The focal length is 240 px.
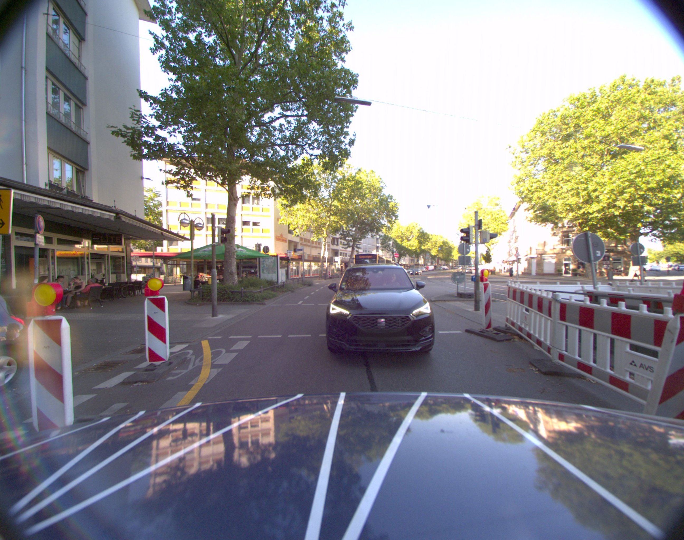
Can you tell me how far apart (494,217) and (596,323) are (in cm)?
5622

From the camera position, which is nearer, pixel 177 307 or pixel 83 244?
pixel 177 307

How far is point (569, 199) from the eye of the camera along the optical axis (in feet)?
79.5

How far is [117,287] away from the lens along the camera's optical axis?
12160 mm

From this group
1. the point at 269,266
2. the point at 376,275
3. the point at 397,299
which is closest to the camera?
the point at 397,299

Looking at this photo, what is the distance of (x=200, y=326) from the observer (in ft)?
23.6

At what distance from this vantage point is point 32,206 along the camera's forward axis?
6358 millimetres

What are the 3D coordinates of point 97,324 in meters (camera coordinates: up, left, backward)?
(-1.59, 7.45, -7.28)

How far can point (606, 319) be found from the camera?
2.74 metres

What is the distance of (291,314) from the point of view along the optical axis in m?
8.92

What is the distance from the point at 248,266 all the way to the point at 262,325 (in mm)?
26215

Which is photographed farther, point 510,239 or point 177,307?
point 510,239

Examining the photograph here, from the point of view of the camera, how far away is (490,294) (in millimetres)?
5164

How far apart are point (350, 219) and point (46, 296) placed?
81.9 feet

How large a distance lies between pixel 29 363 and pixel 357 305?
3611 millimetres

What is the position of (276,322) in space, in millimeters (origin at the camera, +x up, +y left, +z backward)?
(-1580, 2100, -7605)

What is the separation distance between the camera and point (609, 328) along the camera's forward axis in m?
2.64

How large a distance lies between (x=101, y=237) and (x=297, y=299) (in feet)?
33.1

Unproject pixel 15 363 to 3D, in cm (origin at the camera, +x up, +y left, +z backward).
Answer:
(-75, 268, -197)

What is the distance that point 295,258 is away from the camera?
3368 cm

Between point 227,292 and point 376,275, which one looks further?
point 227,292

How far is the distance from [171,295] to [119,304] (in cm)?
385

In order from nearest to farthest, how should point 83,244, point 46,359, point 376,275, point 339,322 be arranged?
point 46,359 < point 339,322 < point 376,275 < point 83,244
